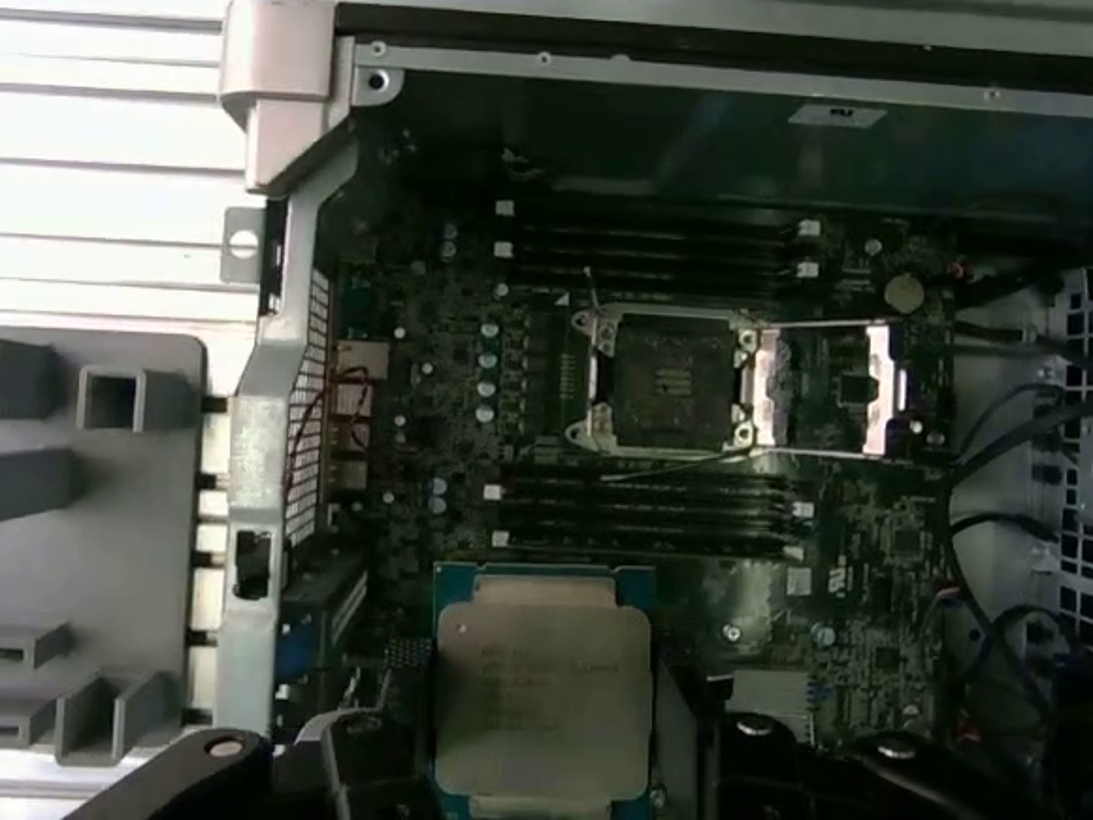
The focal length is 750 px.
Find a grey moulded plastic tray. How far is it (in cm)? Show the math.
Position in the image: (51, 442)
Edges: (32, 743), (53, 330)
Span in pixels = sqrt((53 - 32)**2 + (743 - 330)**2) = 414 px
Real span ~ 19.9 cm
Distance from the camera = focal length * real span / span in pixels = 750 * 19.9 / 414 = 36.1 cm
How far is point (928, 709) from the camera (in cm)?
36.8
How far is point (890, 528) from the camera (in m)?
0.370
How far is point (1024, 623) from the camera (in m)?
0.381
